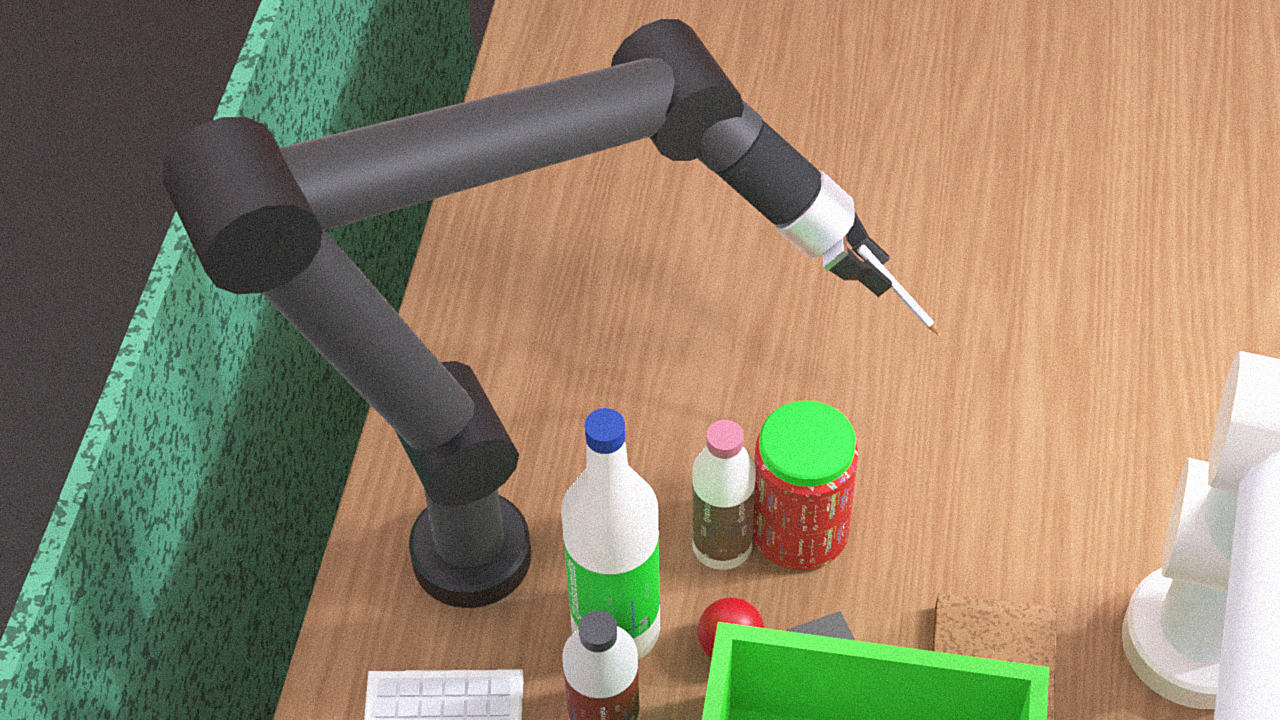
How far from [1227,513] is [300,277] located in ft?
2.252

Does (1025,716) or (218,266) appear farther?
(1025,716)

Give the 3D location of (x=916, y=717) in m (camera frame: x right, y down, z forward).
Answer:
(0.225, 0.291, 1.647)

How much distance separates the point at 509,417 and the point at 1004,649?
1.641 ft

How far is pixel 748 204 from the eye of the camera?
2026 millimetres

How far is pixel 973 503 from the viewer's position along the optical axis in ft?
5.933

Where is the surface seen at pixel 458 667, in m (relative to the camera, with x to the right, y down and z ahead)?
(-0.154, 0.261, 1.719)

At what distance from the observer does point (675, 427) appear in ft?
6.116

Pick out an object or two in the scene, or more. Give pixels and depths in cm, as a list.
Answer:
- jar (804, 485): 166.3 cm
- pencil (899, 290): 175.4 cm

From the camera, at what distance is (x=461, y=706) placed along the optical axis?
1.678 meters

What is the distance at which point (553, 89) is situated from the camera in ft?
5.012

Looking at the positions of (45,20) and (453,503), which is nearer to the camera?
(453,503)

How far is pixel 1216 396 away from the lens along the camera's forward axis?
1874mm

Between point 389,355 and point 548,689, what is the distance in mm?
380

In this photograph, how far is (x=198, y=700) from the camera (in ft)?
6.731

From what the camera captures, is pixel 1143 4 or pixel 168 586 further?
pixel 1143 4

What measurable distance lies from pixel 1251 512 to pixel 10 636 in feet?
3.110

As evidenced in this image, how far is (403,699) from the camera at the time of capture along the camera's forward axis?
168.3cm
